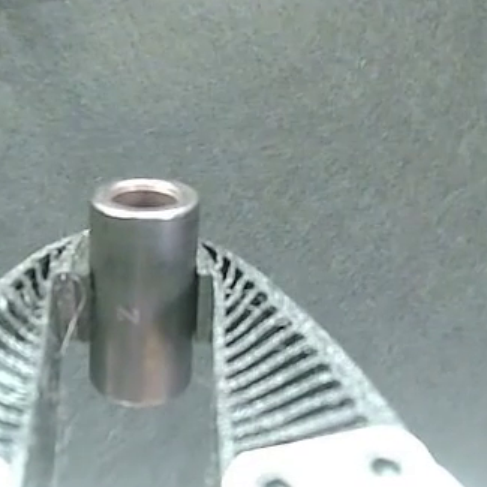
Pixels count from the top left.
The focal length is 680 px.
Check whether the width of the sleeve is under 34 millimetres.
[A] Yes
[B] No
A

Measure longest side of the sleeve.
[A] 41 millimetres
[B] 89 millimetres
A

Distance between the table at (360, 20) and the sleeve at (144, 304) please
[A] 223 millimetres
[B] 384 millimetres
[C] 130 millimetres
[D] 75 millimetres
A

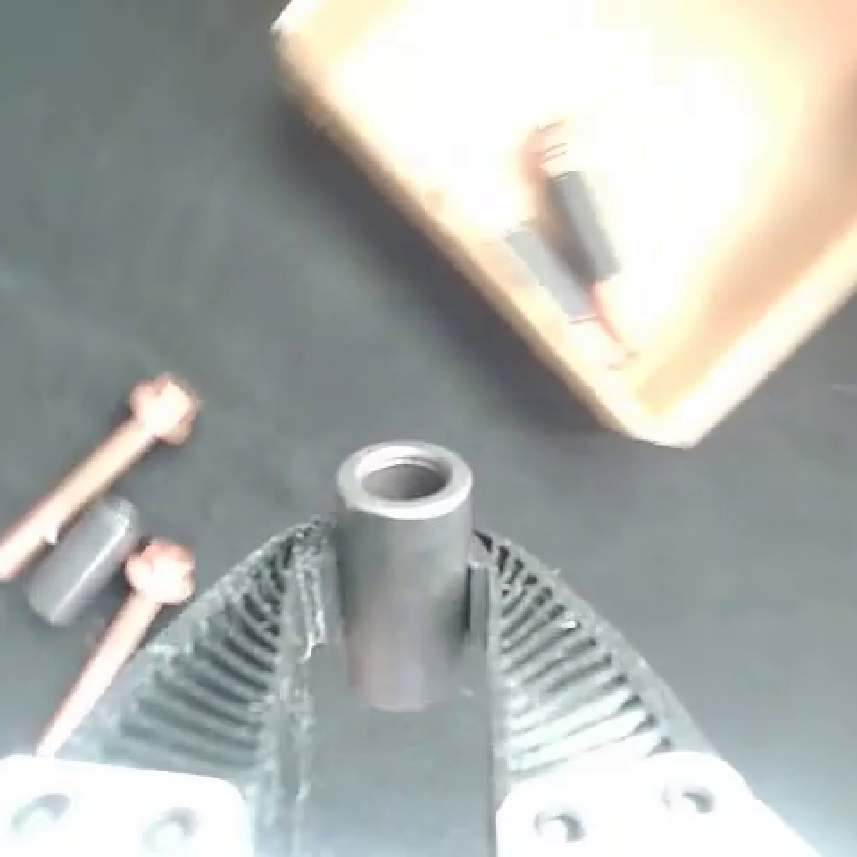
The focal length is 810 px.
Check whether the width of the dark grey cylindrical metal sleeve is under 8 millimetres.
[A] Yes
[B] No
B

Measure longest side of the dark grey cylindrical metal sleeve.
[A] 62 millimetres
[B] 42 millimetres
B

Distance between the black tabletop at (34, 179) and the dark grey cylindrical metal sleeve at (404, 616) please
[A] 204 millimetres
[B] 136 millimetres
A

